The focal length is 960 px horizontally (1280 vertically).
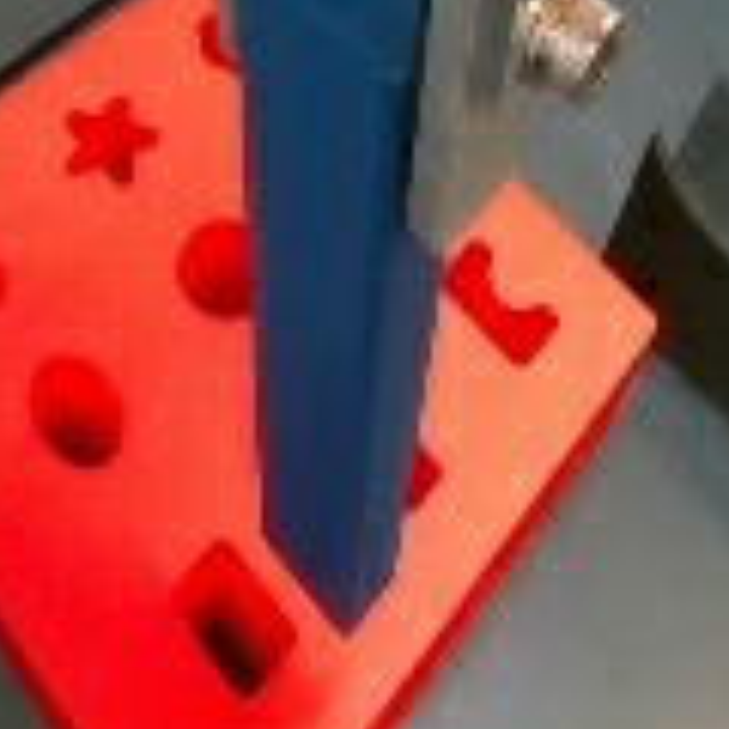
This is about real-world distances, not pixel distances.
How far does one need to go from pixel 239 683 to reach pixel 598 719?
12.7 cm

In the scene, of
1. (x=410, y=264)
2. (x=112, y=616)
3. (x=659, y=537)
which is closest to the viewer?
(x=410, y=264)

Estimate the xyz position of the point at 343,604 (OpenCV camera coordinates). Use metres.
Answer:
(-0.006, 0.044, 0.235)

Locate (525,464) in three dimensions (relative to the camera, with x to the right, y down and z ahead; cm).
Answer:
(5.4, 2.5, 32.9)

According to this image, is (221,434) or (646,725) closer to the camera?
(221,434)

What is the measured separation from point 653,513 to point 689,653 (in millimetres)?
43

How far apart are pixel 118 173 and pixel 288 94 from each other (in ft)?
0.849

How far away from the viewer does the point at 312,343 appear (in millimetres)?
176

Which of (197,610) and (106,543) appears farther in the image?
(197,610)

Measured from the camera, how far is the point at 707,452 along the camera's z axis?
40.4 centimetres

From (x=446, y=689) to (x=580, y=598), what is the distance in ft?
0.197

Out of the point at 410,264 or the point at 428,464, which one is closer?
the point at 410,264

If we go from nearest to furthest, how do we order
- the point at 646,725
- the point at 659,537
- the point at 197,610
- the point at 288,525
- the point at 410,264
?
the point at 410,264, the point at 288,525, the point at 197,610, the point at 646,725, the point at 659,537

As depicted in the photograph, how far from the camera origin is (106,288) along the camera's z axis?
33.4 cm

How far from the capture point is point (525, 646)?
35.4 centimetres

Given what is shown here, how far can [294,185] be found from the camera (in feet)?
0.505

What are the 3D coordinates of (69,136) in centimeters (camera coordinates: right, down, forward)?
(-11.6, -6.7, 36.4)

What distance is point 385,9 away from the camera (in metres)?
0.129

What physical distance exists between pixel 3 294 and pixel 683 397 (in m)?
0.279

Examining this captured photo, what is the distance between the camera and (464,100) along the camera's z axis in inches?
4.80

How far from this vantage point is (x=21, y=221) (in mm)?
341

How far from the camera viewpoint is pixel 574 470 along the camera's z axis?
377mm

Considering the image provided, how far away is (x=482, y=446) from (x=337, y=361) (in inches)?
6.46
